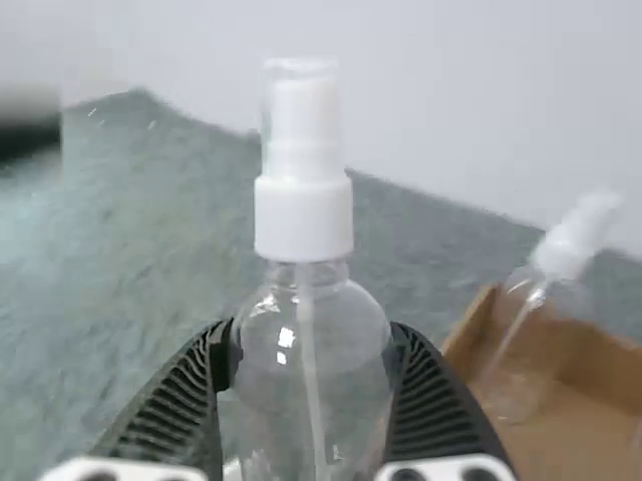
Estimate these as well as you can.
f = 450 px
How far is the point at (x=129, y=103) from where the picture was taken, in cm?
roughly 65.8 centimetres
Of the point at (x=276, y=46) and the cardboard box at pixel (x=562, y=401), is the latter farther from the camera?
no
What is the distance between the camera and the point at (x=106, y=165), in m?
roughly 0.511 metres
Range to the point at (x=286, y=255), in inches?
roughly 4.0 inches
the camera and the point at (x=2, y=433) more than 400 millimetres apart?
no
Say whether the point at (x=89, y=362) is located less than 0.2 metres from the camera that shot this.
no
